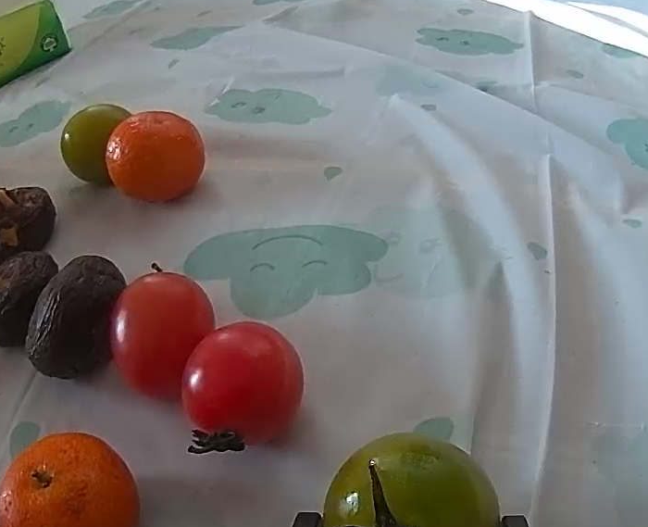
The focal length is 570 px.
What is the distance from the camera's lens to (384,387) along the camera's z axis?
152 mm

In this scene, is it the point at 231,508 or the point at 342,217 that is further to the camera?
the point at 342,217

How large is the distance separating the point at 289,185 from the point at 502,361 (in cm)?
11.5

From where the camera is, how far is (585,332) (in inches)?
6.16

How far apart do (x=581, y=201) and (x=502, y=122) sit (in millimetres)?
63

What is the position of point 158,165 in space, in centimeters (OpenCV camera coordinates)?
(-6.4, -4.0, 21.4)

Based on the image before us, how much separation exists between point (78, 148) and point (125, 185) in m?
0.039

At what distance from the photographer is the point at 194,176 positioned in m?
0.226

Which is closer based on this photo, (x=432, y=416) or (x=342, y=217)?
(x=432, y=416)

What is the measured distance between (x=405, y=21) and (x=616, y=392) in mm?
298

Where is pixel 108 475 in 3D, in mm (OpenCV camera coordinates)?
(-52, 46, 120)

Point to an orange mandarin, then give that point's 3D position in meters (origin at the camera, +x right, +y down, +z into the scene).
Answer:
(68, 510), at (-0.059, 0.051, 0.109)

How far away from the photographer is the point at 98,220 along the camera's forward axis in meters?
0.231

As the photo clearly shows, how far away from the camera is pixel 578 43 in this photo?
1.062 ft

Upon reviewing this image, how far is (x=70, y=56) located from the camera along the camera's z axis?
1.362 feet

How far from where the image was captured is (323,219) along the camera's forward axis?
20.9cm

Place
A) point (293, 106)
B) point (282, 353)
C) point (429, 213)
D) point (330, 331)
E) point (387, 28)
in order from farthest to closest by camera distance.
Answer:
point (387, 28) > point (293, 106) > point (429, 213) > point (330, 331) > point (282, 353)

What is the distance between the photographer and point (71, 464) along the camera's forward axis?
117 millimetres

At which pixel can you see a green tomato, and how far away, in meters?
[411, 520], 0.096 meters
